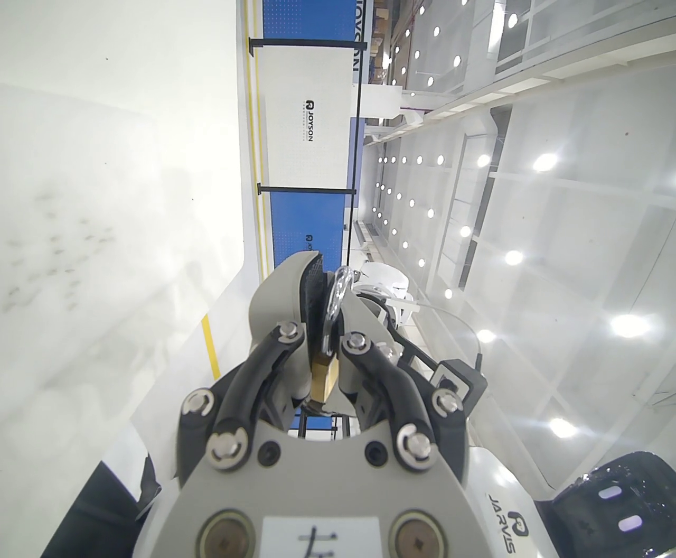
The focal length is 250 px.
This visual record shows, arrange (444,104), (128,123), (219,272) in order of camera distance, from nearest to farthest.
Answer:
(128,123)
(219,272)
(444,104)

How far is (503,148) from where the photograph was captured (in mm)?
7531

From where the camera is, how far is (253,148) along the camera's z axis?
2.870m

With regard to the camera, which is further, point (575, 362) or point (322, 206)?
point (575, 362)

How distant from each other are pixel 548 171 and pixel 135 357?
9000 mm

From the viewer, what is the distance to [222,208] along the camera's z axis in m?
0.515

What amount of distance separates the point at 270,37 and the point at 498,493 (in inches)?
136.45

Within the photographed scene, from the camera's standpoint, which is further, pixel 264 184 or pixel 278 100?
pixel 264 184

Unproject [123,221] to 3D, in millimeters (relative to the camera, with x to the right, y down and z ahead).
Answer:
(-209, -60, 248)

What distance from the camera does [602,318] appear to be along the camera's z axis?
536.3 cm

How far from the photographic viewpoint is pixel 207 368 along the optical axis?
203.7 cm

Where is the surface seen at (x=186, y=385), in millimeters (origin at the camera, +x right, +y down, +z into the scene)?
(-985, 725, 1703)

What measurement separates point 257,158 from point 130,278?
3082 millimetres

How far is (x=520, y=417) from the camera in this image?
274.68 inches

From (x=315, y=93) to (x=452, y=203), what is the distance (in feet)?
27.222

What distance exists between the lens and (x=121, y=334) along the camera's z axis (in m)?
0.259

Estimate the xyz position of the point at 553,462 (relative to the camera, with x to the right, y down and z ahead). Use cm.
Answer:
(592.7, 479.3, 607.6)

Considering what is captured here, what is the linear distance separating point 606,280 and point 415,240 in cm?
655.3

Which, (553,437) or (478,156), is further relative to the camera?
(478,156)

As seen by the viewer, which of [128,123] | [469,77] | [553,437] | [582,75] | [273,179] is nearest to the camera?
[128,123]

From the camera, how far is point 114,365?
0.829 feet

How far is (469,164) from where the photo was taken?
861.7 cm

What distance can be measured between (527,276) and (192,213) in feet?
28.873
